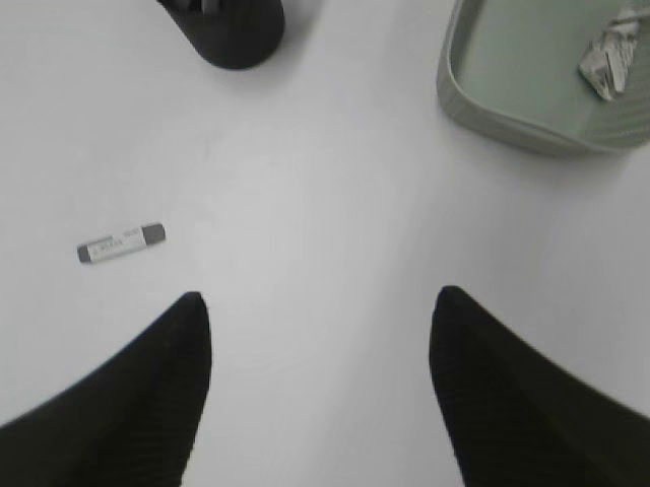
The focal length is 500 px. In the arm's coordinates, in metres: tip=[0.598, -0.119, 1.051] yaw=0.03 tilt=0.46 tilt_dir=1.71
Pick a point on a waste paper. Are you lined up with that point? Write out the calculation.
Waste paper: at (607, 59)
Spot straight below the gripper: (334, 268)
Offset right in the image ≈ 0.204 m
Offset up in the image ≈ 0.154 m
Image right, in the arm's axes = (cos(yaw), sin(yaw)) = (cos(0.03), sin(0.03)) = (1.000, 0.030)
Image up, in the arm's axes = (-sin(yaw), cos(yaw)) = (-0.030, 1.000)
Move = offset right × image right + offset up × image up = 0.204 × (1.000, 0.030) + 0.154 × (-0.030, 1.000) = (0.199, 0.160) m
Target = tip + move = (0.598, -0.119) + (0.199, 0.160) = (0.797, 0.041) m
Distance to move = √(0.199² + 0.160²) = 0.255 m
Lined up (within 0.02 m)? 0.255 ≥ 0.02, so no
